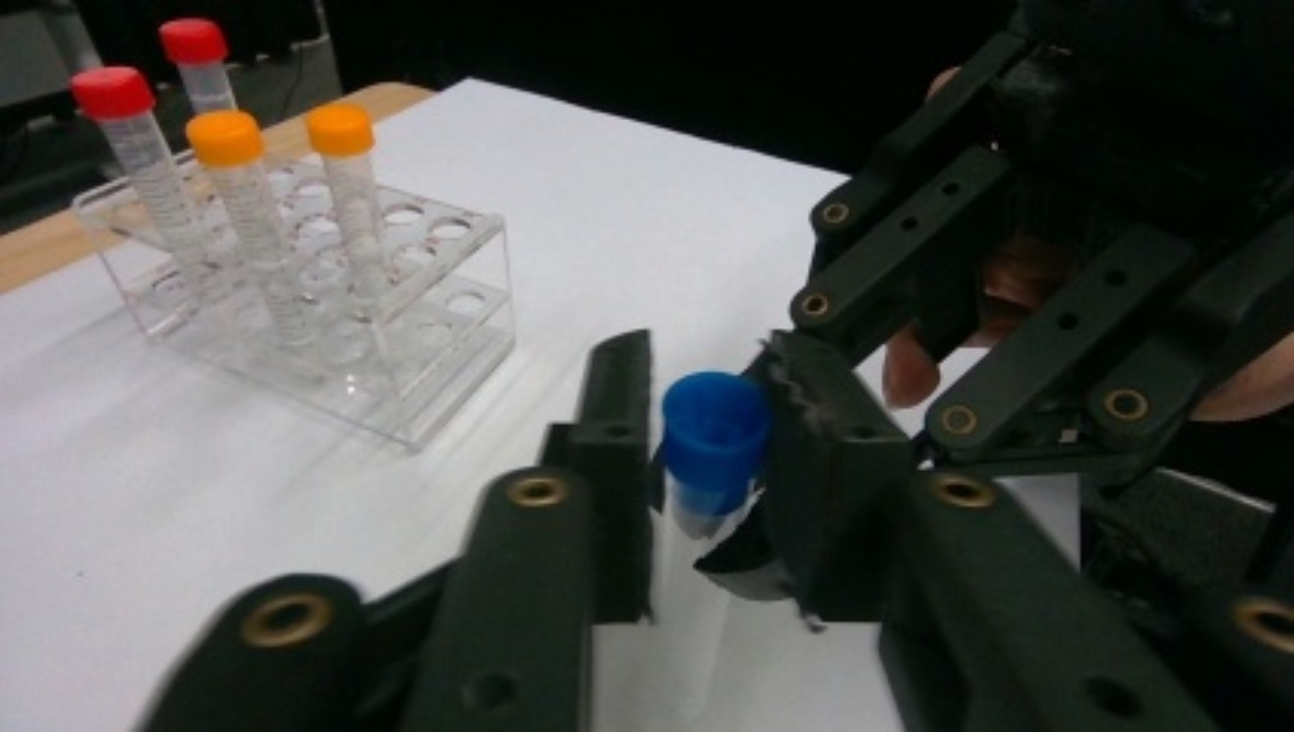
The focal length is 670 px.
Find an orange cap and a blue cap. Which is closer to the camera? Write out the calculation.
Orange cap: at (221, 129), depth ≈ 21.6 cm
Blue cap: at (715, 407), depth ≈ 10.2 cm
Depths: 10.2 < 21.6
Closer: blue cap
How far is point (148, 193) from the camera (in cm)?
24.9
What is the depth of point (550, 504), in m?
0.068
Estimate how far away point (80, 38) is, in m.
1.320
